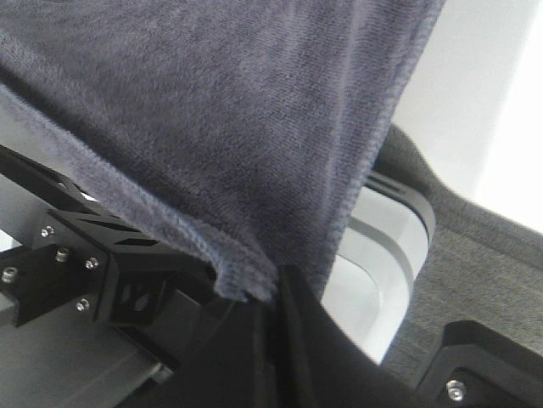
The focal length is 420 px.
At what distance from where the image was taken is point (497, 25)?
0.217 meters

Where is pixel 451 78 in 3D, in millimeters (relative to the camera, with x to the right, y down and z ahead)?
(97, -59, 230)

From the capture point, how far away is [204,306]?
383 mm

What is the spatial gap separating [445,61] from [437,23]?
0.020 meters

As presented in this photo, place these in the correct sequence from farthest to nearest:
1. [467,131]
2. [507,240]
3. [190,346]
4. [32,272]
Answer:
[507,240], [190,346], [32,272], [467,131]

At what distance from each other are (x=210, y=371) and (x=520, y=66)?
0.219 m

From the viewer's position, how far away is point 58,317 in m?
0.375

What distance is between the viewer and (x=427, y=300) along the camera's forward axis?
105.6 centimetres

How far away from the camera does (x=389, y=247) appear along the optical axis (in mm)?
464

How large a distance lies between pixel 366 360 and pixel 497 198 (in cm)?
19.2

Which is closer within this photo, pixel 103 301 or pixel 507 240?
pixel 103 301

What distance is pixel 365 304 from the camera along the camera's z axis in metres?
0.463

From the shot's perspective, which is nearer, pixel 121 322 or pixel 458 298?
pixel 121 322

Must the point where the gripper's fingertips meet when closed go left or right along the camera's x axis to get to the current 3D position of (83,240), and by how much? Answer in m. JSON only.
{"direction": "left", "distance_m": 0.145}

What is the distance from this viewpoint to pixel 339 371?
0.070m

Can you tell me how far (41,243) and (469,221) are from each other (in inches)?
34.68

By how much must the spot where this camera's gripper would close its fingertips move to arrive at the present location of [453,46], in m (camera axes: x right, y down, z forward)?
(0.096, -0.107, 0.106)

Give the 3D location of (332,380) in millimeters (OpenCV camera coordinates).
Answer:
(10, 30, 67)

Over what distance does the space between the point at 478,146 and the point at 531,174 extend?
29 mm

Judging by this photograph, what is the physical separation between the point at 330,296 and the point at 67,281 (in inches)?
10.88

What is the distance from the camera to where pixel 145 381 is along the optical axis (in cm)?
40.6

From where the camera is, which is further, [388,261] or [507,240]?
[507,240]

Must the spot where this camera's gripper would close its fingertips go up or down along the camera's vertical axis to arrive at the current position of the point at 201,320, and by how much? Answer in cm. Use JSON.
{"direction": "down", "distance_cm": 8.6}

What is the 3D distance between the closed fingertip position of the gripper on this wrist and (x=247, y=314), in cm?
3.1

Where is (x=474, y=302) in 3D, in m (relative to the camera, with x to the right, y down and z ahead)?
(0.477, 0.264, 1.007)

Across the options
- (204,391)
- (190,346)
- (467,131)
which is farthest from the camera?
(190,346)

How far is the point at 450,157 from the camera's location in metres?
0.238
